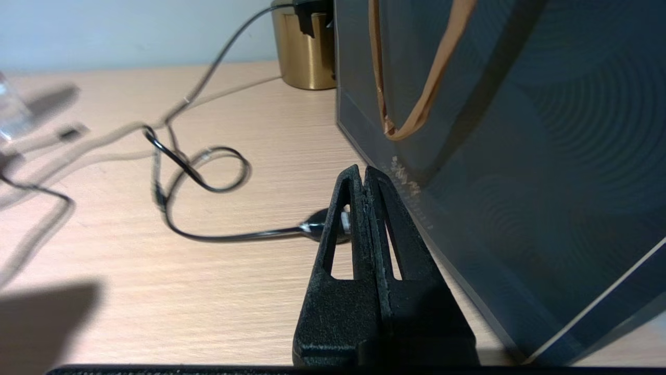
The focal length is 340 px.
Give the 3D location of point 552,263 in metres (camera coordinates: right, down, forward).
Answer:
(0.103, 0.035, 0.157)

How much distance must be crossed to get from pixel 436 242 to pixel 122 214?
0.284m

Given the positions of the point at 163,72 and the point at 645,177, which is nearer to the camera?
the point at 645,177

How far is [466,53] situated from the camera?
0.547ft

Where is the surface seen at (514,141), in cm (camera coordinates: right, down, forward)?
(8.4, -2.2, 15.6)

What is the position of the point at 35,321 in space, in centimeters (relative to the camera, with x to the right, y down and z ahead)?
(-21.9, 9.7, 24.2)

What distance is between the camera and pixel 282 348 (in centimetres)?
22.0

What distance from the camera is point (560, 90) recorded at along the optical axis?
127mm

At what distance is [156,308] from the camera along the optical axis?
0.244 meters

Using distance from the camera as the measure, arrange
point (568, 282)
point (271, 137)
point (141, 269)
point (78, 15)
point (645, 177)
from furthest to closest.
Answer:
point (78, 15)
point (271, 137)
point (141, 269)
point (568, 282)
point (645, 177)

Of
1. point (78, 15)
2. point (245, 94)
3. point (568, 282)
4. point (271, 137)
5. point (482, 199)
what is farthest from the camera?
point (78, 15)

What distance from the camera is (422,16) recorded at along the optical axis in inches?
7.37

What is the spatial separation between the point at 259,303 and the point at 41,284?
7.10 inches

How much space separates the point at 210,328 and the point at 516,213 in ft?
0.681

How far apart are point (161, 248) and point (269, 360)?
13.7cm

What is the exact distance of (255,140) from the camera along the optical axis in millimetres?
384

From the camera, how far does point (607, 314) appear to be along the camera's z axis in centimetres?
14.0

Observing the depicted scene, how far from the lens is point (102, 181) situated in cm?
34.7

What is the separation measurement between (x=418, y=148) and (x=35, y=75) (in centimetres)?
67.7

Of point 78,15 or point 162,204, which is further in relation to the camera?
point 78,15

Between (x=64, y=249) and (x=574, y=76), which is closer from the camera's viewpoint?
(x=574, y=76)

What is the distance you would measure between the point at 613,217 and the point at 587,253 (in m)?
0.023

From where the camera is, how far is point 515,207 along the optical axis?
169 millimetres
